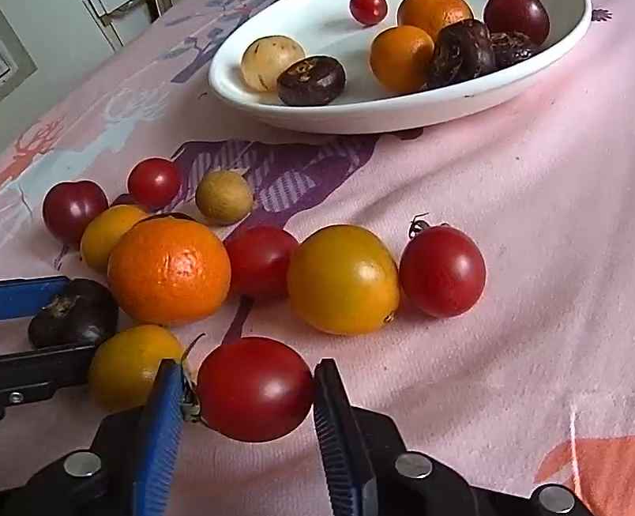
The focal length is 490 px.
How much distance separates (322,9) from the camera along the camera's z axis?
36.8 cm

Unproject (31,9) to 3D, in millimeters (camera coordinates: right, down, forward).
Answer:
(-822, -743, 1119)

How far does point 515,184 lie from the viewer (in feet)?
0.64

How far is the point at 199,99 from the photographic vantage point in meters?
0.36

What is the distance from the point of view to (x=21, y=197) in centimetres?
35.5

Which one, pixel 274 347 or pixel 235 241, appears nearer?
pixel 274 347

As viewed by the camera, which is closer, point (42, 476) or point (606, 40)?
point (42, 476)

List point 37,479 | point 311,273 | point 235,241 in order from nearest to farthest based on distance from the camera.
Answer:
point 37,479 < point 311,273 < point 235,241

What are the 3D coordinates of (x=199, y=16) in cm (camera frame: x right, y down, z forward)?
(-14.4, -31.3, 55.9)

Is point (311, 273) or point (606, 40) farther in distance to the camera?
point (606, 40)

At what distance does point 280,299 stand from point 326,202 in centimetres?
5.9

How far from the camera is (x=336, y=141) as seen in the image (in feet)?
0.85

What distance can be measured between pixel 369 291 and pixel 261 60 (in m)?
0.19

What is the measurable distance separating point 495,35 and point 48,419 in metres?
0.28

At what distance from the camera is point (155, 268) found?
0.503 feet

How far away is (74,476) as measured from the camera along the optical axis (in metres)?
0.07

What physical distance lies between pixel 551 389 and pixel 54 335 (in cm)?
18.3

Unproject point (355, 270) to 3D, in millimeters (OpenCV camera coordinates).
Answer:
(12, 4, 152)

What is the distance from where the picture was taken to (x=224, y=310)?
197mm

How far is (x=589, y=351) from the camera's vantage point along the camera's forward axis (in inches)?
5.21

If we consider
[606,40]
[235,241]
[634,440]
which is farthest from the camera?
[606,40]

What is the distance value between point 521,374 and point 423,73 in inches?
6.49

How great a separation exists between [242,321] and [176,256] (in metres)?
0.05
